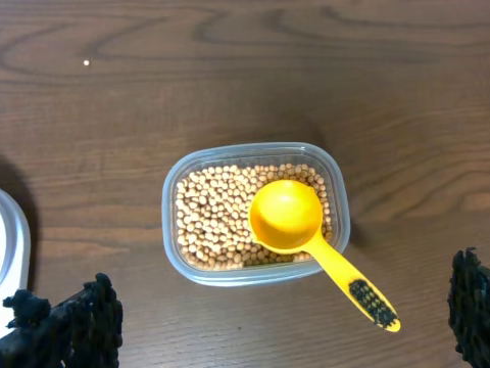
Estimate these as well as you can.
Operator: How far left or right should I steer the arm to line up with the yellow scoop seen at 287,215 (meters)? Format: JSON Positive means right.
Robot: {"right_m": 0.011}
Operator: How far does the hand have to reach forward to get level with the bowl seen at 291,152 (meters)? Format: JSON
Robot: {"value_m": 0.218}
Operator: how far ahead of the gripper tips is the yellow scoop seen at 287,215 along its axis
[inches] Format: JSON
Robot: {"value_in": 7.3}
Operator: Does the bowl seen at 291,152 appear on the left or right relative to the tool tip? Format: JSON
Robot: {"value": "right"}
